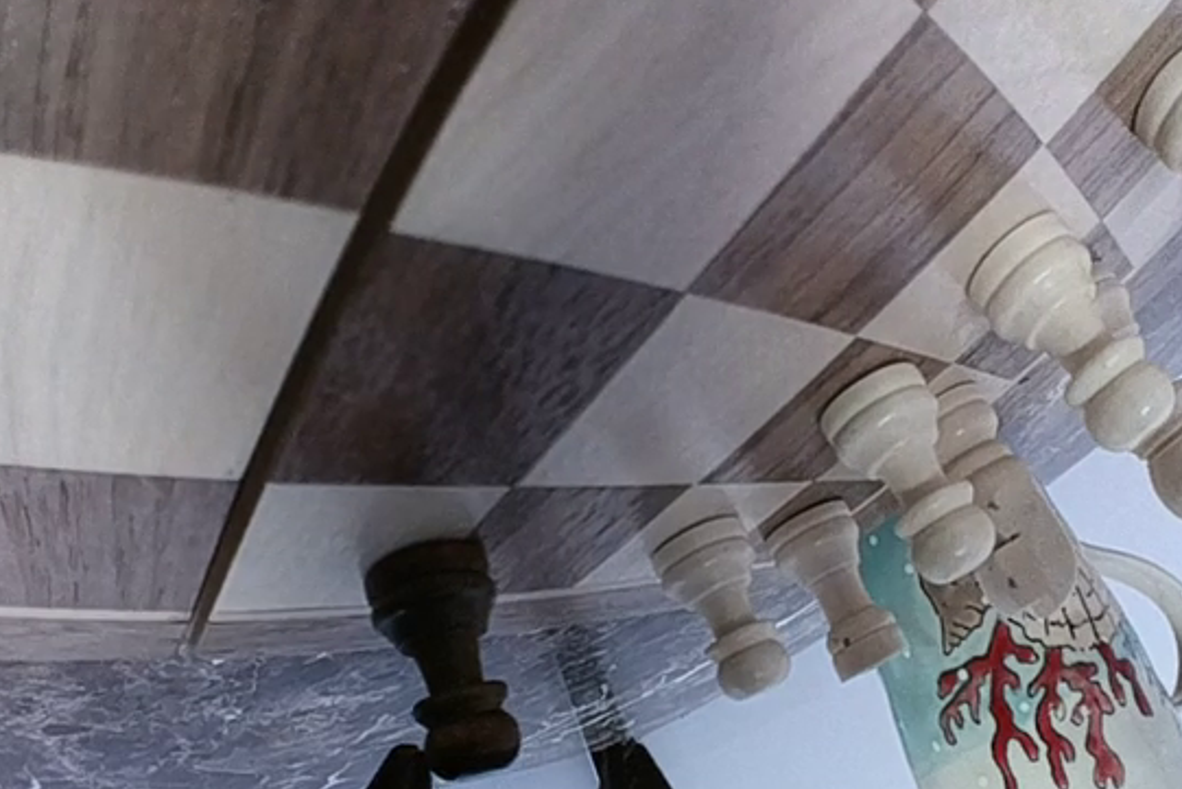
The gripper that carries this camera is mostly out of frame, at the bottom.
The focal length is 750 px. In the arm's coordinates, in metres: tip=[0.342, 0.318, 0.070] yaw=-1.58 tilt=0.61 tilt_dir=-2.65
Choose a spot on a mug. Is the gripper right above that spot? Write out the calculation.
Mug: at (1047, 746)
Where the gripper would land: (459, 605)
Gap right in the picture ≈ 0.135 m
Gap up in the picture ≈ -0.073 m
Picture right, in the arm's axes = (cos(yaw), sin(yaw)) = (cos(-1.58), sin(-1.58)) = (-0.009, -1.000)
Picture up, in the arm's axes = (-sin(yaw), cos(yaw)) = (1.000, -0.009)
Move = gap right × picture right + gap up × picture up = 0.135 × (-0.009, -1.000) + (-0.073) × (1.000, -0.009) = (-0.074, -0.134) m
New position = tip + move = (0.342, 0.318) + (-0.074, -0.134) = (0.268, 0.184) m
Distance to move = √((-0.074)² + (-0.134)²) = 0.153 m
Lined up (within 0.02 m)? 0.153 ≥ 0.02, so no
